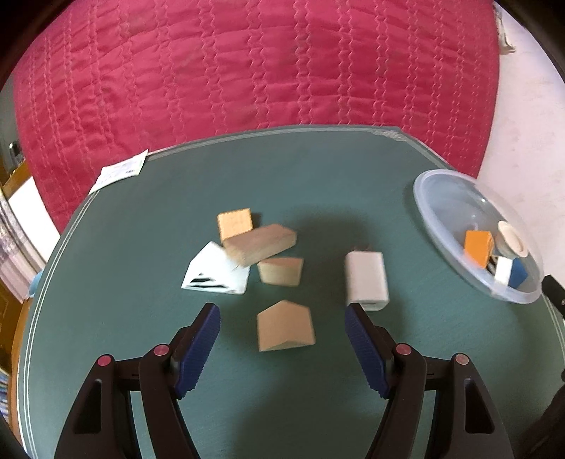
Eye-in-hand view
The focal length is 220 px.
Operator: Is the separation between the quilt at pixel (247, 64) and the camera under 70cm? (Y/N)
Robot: Y
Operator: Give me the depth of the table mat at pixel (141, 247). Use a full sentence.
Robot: In camera coordinates, the table mat at pixel (141, 247) has a depth of 21.3cm.
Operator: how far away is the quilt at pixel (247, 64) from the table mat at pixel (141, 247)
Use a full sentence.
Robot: The segment joining the table mat at pixel (141, 247) and the quilt at pixel (247, 64) has a length of 42.8cm.
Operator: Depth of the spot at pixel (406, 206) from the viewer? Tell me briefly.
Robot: The depth of the spot at pixel (406, 206) is 24.4cm.
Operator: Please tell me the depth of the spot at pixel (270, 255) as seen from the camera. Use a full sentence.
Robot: The distance from the camera to the spot at pixel (270, 255) is 17.8cm.
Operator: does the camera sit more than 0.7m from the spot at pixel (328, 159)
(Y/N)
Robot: N
